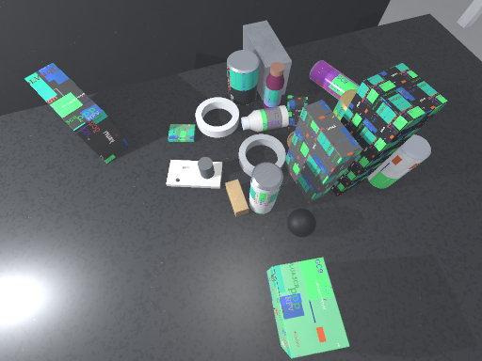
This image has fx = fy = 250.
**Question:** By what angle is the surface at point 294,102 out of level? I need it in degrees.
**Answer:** Around 0 deg.

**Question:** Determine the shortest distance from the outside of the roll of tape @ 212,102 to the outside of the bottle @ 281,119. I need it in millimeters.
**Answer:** Around 8mm.

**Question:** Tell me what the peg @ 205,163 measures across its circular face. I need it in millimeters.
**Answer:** Around 31mm.

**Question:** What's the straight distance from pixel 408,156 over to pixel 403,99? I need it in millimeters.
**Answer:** Around 146mm.

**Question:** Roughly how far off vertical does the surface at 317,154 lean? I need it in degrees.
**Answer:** Around 0 deg.

